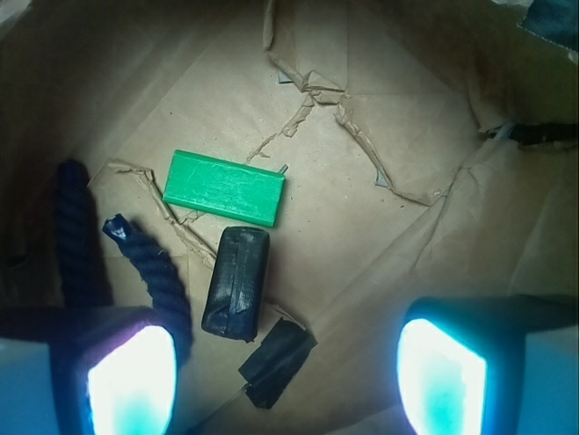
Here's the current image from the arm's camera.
What's the camera's distance to the point at column 44, row 43? I need it in centimeters.
Answer: 13.0 cm.
depth from camera for the point at column 154, row 107
I need it in centimeters.
Answer: 17.0 cm.
Please tell me the depth of the point at column 284, row 401 as seen from the camera. I need it in centimeters.
Answer: 17.3 cm.
Estimate the real-world distance between the point at column 317, row 308 and the point at column 139, row 33. I need it in centimeters.
Answer: 18.3 cm.
Does the point at column 68, row 20 appear deeper in the image than the point at column 139, row 33?
Answer: No.
From where this photo was taken, how far away is the point at column 317, row 308? I need it in centimeters.
Answer: 17.0 cm.
Has the point at column 176, row 82 got more than 40 cm of space between it and the camera?
Answer: No.
what's the real distance the point at column 68, row 20 to the point at column 284, row 401
I need it in centimeters.
Answer: 23.5 cm.
